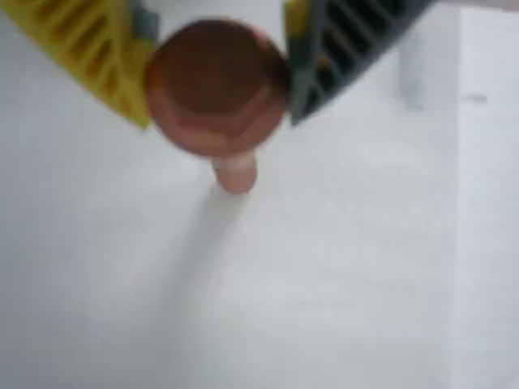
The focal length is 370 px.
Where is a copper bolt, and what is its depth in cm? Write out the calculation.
Pixel: (216, 81)
Edge pixels: (178, 147), (272, 42)
Size in the image = √((272 - 178)² + (147 - 42)²) = 141 px
Real size ≈ 3.3 cm
Distance = focal length × real size / size in the image = 370 × 3.3 / 141 = 8.7 cm
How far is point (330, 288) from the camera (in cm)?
20.5
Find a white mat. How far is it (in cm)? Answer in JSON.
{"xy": [340, 268], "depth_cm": 20.1}
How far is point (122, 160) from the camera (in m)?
0.185
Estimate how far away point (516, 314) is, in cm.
20.6
